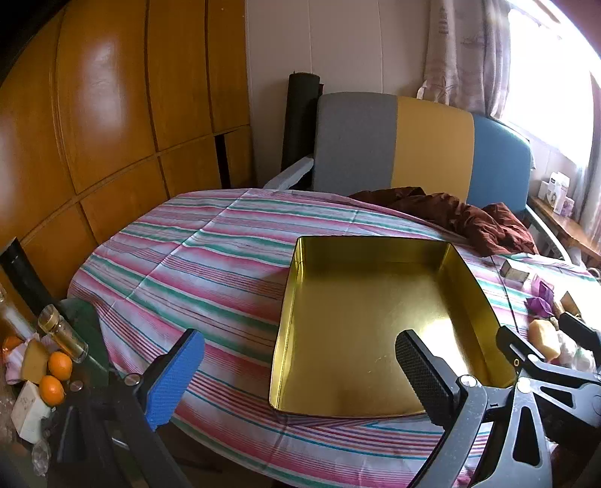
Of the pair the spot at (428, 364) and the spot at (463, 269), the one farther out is the spot at (463, 269).
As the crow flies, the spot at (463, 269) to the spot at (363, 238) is 7 inches.
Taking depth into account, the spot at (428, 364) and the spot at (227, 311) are 11 inches apart.
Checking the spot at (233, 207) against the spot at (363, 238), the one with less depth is the spot at (363, 238).
